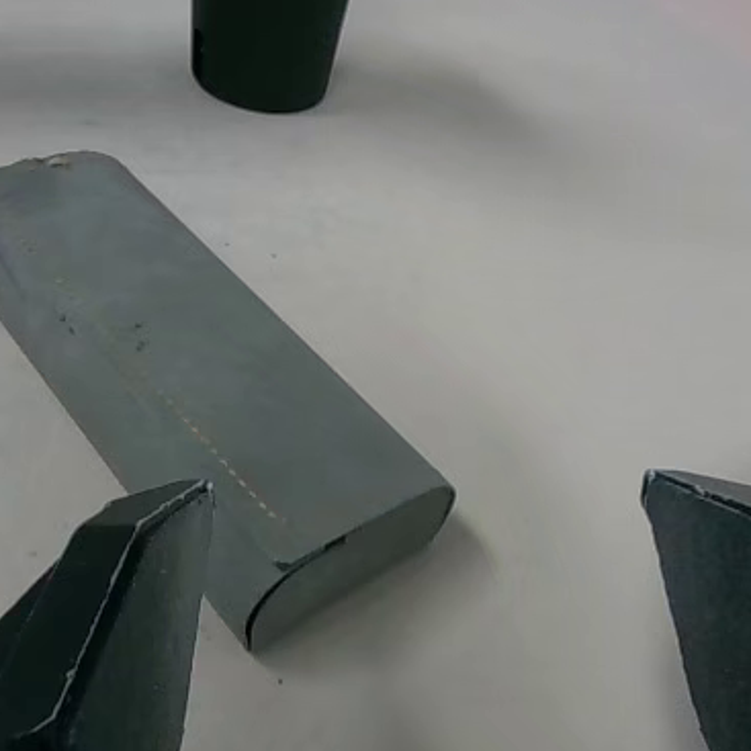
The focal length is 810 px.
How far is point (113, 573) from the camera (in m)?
0.073
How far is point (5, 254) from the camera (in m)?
0.185
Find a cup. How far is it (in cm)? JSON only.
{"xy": [273, 11], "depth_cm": 27.6}
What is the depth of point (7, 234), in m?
0.187
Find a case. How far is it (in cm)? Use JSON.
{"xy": [197, 410], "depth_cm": 16.1}
